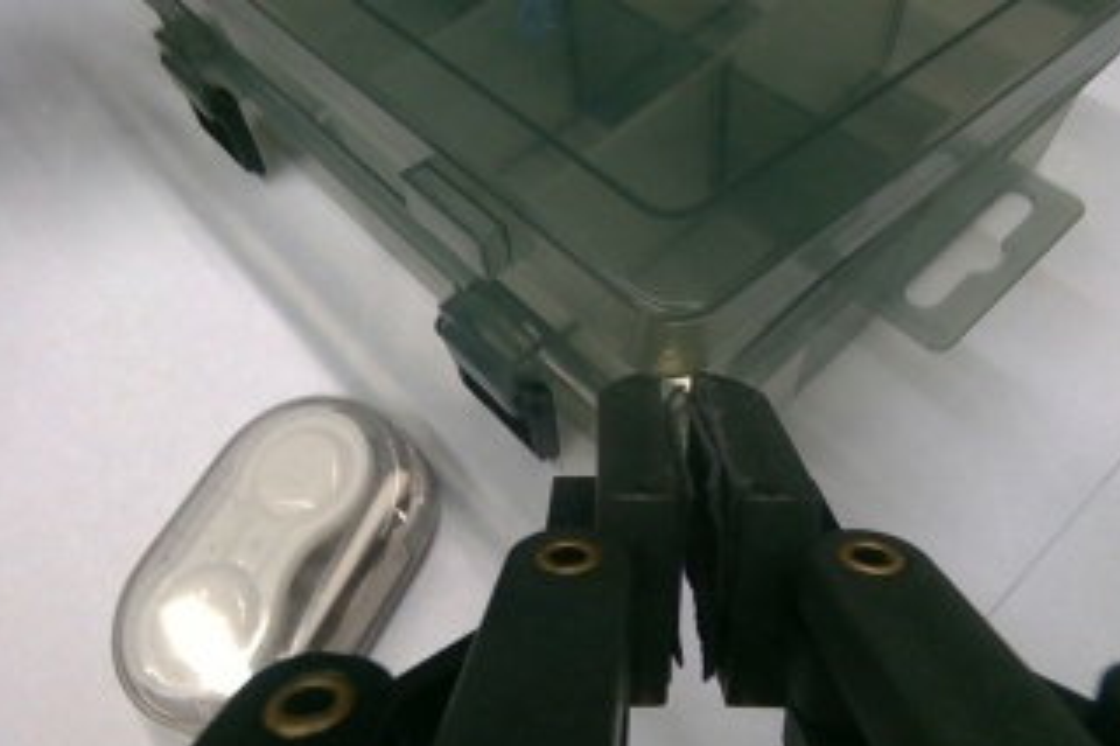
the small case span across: 4.3 cm
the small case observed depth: 13.2 cm
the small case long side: 6.2 cm
